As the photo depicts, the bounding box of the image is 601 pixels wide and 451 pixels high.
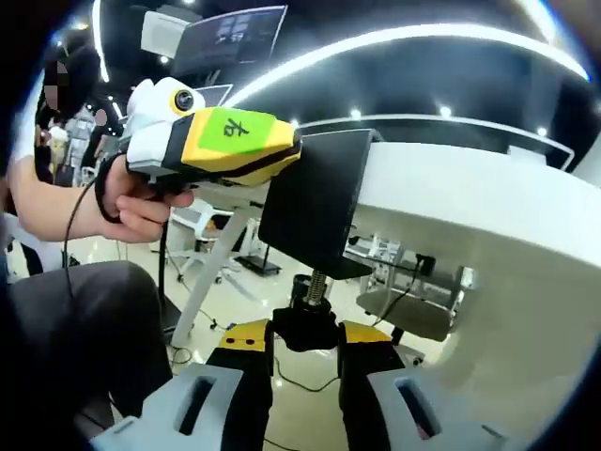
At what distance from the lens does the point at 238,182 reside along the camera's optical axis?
101mm

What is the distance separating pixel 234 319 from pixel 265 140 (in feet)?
4.053

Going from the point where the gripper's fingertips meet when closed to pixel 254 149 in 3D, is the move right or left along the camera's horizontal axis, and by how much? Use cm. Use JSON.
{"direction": "left", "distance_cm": 3.2}

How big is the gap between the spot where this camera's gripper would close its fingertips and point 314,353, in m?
1.036

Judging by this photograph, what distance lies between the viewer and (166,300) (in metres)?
0.876

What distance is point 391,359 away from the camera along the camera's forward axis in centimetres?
6.2

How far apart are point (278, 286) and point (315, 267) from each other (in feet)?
6.019

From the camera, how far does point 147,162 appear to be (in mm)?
74

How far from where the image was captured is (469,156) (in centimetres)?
4.1

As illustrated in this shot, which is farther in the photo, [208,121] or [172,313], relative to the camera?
[172,313]

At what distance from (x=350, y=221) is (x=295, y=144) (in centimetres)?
3.7

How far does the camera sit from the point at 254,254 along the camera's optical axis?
7.671ft

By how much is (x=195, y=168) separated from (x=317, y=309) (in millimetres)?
91

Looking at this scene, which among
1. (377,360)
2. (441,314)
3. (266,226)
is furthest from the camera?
(441,314)

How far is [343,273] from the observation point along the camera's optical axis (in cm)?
7.1

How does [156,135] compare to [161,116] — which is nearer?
[156,135]

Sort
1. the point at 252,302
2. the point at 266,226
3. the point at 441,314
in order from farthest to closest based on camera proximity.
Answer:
1. the point at 252,302
2. the point at 441,314
3. the point at 266,226

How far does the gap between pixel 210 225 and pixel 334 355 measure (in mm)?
1192

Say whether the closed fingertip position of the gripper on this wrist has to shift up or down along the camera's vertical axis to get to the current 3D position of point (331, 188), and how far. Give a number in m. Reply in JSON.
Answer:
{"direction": "up", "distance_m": 0.068}

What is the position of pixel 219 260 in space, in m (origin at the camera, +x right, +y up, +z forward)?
(-0.316, -0.123, 0.640)

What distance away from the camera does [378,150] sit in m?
0.062

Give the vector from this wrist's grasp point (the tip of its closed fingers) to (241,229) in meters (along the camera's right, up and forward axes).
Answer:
(-0.237, 0.042, 0.509)

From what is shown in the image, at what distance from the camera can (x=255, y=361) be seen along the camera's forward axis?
0.063 m

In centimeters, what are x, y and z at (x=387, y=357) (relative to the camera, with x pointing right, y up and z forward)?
(3.2, -5.4, 6.3)

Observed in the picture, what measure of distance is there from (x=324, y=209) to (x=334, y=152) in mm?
22

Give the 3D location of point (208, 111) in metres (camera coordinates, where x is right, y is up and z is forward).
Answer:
(-0.043, 0.049, 0.067)
